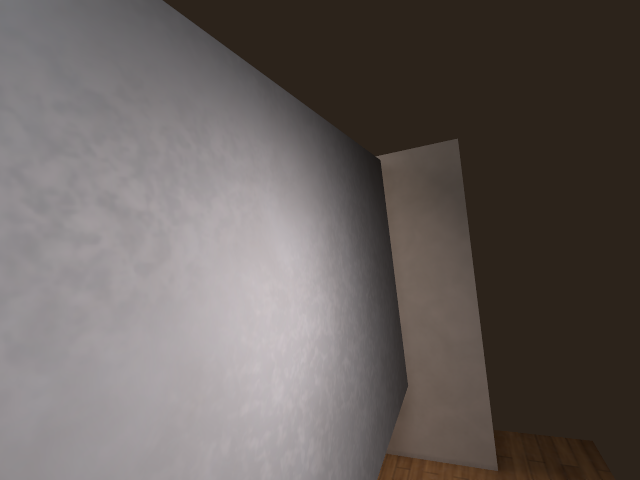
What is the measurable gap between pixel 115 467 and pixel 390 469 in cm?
282.0

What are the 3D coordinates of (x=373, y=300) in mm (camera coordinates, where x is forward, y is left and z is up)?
(1945, -319, -360)

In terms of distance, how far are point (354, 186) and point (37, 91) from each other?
1.506m

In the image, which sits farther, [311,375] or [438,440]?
[438,440]

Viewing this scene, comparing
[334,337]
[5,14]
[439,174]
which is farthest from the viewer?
[439,174]

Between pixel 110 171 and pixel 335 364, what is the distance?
1080 millimetres

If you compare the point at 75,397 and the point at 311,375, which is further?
the point at 311,375

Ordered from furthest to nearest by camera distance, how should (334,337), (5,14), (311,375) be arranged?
(334,337) > (311,375) > (5,14)

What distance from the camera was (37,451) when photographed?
425mm

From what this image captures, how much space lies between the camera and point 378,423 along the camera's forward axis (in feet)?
5.801

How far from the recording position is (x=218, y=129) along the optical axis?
32.53 inches

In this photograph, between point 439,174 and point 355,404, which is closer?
point 355,404

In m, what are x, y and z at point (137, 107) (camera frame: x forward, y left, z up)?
(0.619, 0.346, 0.251)

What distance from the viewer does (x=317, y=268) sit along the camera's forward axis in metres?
1.275

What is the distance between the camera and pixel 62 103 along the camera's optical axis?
49.9 cm

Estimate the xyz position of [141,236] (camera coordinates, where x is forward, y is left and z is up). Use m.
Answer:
(0.596, 0.326, 0.006)

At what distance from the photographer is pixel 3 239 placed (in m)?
0.418

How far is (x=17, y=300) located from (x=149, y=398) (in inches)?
10.56

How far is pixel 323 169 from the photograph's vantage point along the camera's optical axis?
1.447m

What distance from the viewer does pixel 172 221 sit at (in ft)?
2.178

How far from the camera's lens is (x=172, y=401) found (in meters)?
0.617

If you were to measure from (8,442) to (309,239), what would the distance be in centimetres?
93.9

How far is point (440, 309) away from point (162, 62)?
253.2 cm
